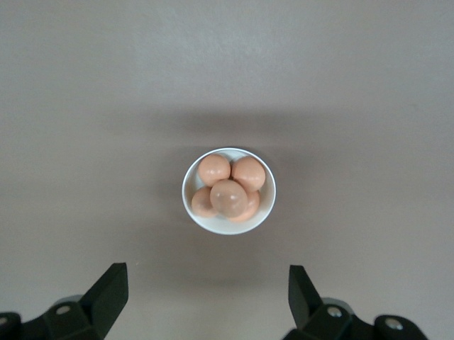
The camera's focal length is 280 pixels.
| distance, fingertips to the bowl @ (x=218, y=224) | 21.3cm |
| forward distance from the gripper tips along the tool axis to the top egg @ (x=213, y=170) | 18.0cm |
